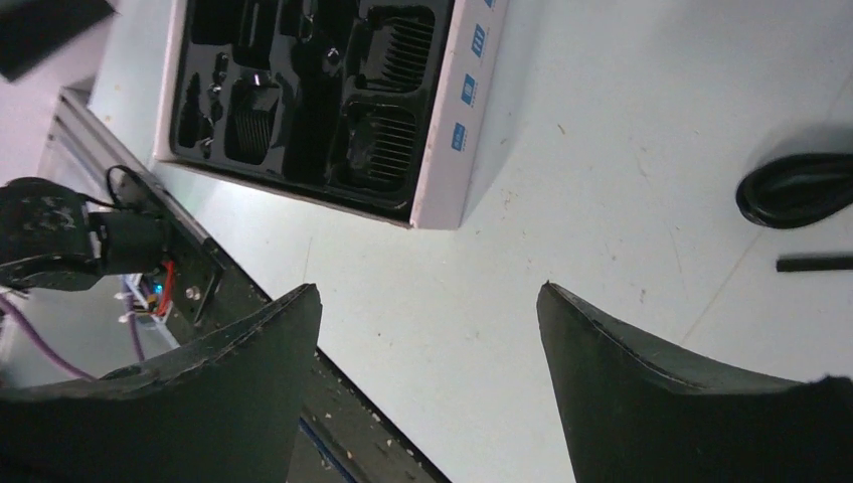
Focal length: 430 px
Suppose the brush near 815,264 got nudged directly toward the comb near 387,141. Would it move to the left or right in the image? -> left
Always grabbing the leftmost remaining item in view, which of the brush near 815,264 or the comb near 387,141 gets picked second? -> the brush
